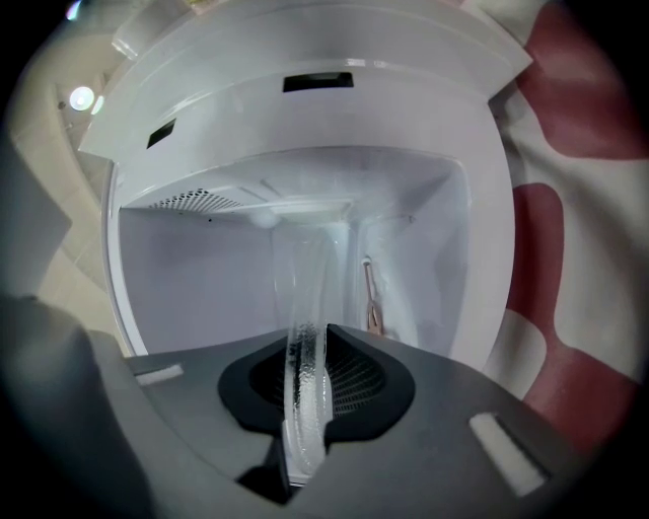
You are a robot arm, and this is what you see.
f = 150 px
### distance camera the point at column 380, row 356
Approx. 6.8 cm.

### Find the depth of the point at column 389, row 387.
Approx. 4.8 cm.

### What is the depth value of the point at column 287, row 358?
Approx. 8.1 cm.

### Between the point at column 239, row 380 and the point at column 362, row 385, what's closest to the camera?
The point at column 239, row 380.

